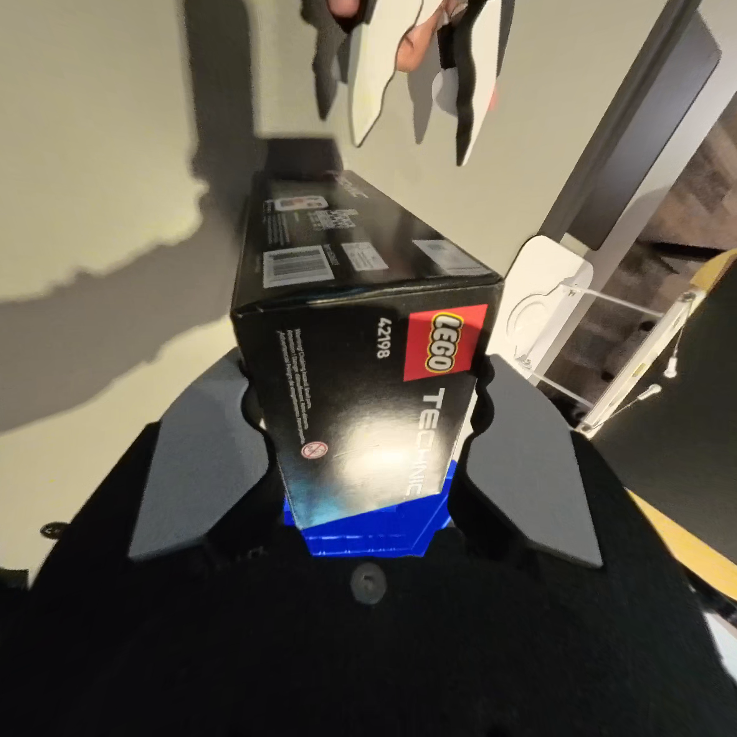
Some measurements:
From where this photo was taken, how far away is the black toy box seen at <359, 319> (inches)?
3.9
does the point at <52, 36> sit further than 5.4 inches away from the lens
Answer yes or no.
yes
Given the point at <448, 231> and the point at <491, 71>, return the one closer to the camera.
point at <491, 71>
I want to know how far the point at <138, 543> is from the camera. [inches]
2.3
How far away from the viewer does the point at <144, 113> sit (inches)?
10.3
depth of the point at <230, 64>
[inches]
10.4
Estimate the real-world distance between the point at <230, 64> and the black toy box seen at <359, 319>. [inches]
12.5
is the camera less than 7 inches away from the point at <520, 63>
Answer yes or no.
no
